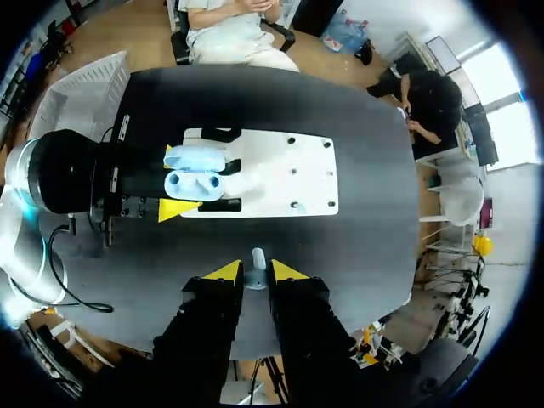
Measured from the camera, the spot at pixel (x=354, y=92) is 39.7 centimetres away.
Looking through the camera, the open case at (x=196, y=172) is about 13.3 centimetres away.
In terms of distance to the camera, between the spot at pixel (x=342, y=280) and the spot at pixel (x=177, y=302) the larger belongs to the spot at pixel (x=342, y=280).
The distance between the lens and the board at (x=285, y=169) is 32.4 centimetres.
The photo places the spot at pixel (x=203, y=254) at a depth of 28.9 centimetres.
By my estimate, the spot at pixel (x=363, y=198) is 36.6 centimetres from the camera.
